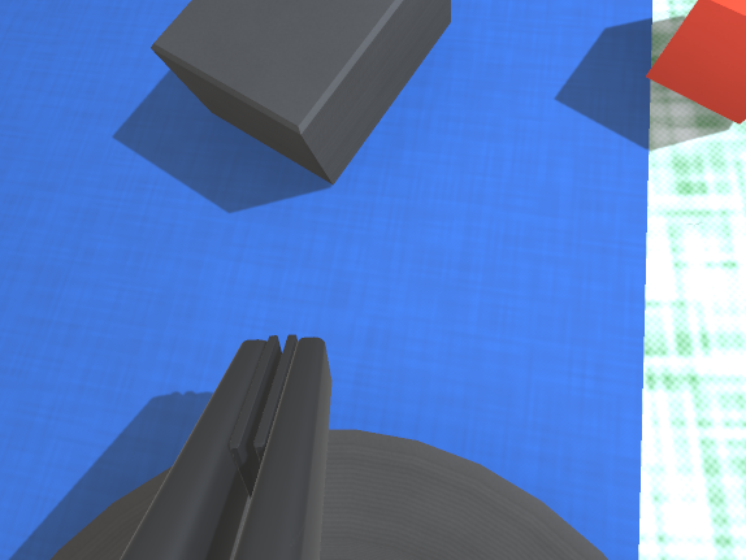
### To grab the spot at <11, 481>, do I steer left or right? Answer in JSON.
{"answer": "left"}

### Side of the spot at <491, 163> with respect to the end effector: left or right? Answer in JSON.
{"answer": "right"}

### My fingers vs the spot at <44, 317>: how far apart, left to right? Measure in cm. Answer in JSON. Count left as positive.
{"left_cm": 9}

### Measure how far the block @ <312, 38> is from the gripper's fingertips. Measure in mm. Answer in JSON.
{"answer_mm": 85}

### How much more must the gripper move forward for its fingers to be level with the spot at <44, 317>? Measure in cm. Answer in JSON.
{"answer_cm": 5}

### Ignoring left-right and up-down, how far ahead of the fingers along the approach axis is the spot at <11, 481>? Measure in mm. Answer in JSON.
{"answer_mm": 11}

